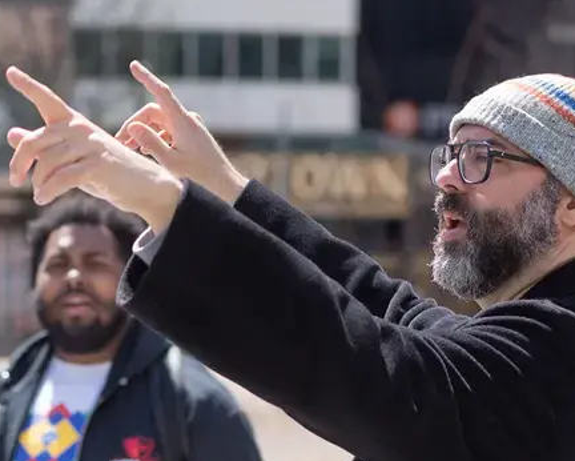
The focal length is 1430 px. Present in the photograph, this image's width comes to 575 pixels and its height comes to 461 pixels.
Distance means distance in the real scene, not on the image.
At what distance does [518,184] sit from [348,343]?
49cm

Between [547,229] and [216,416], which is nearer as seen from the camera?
[547,229]

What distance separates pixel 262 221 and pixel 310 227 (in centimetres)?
8

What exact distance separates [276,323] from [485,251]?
488mm

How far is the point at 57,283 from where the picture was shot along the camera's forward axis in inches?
164

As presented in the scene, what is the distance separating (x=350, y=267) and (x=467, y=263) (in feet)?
1.07

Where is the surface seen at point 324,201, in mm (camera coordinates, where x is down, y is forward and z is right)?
(-494, 24700, 632)

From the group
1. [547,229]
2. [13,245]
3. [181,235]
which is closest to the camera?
[181,235]

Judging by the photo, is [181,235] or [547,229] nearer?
[181,235]

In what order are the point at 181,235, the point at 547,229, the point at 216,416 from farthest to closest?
the point at 216,416 > the point at 547,229 > the point at 181,235

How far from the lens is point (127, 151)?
1794mm

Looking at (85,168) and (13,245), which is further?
(13,245)

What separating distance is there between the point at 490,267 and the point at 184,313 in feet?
1.84

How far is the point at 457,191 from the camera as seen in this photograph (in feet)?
7.13

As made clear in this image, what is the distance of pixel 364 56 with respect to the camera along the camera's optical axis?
4338 cm

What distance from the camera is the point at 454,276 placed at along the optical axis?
84.2 inches

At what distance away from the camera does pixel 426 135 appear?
4278cm

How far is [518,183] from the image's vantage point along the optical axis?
212 centimetres

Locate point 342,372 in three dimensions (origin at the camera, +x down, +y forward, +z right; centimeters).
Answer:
(17, 175, 7)

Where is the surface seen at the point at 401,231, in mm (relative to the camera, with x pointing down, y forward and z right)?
(15, 32134, 2557)

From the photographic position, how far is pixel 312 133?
34.0 meters

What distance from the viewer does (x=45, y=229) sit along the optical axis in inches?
171

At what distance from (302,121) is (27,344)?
1297 inches
